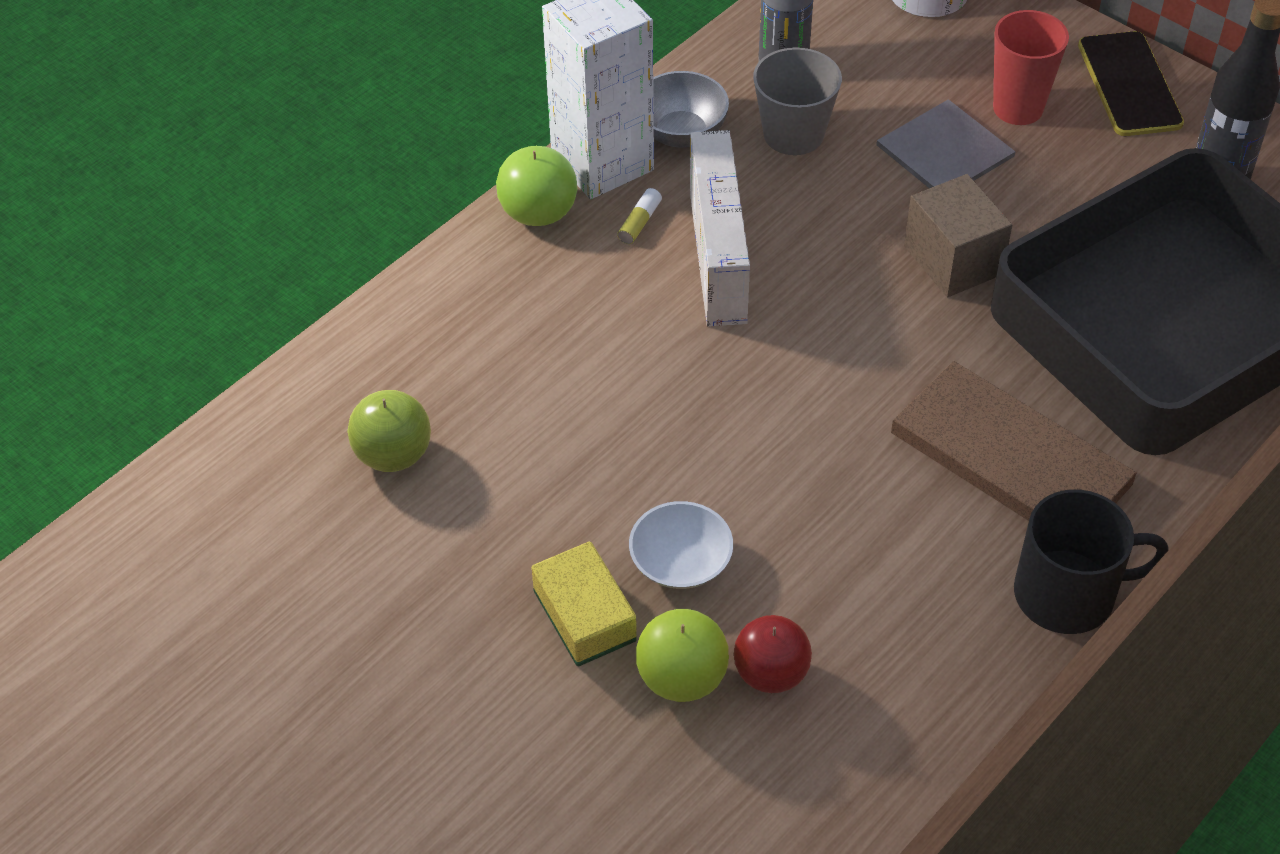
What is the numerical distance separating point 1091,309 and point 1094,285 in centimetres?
3.2

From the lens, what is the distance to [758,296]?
6.301 feet

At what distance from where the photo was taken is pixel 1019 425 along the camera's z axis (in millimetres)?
1793

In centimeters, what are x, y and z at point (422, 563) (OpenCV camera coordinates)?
(-18.9, 11.9, 173.1)

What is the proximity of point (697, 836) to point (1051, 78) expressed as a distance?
89.4cm

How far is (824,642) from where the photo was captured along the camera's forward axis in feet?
5.50

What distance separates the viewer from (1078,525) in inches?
66.73

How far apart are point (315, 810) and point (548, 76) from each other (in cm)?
76.7

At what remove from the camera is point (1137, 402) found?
5.768ft

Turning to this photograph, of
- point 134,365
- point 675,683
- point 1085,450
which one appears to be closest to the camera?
point 675,683

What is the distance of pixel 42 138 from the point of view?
342.4 cm

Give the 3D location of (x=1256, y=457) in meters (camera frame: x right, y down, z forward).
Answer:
(0.505, 0.025, 1.630)

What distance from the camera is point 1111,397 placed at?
178.9cm

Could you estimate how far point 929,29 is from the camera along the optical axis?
2160mm

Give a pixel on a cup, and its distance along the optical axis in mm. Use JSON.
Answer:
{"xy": [1026, 64], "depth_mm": 1989}

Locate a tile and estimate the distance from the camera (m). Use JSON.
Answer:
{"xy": [945, 146], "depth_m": 2.037}

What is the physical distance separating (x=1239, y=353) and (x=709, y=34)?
672mm

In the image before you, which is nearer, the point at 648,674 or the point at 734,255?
the point at 648,674

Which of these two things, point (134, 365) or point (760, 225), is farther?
point (134, 365)
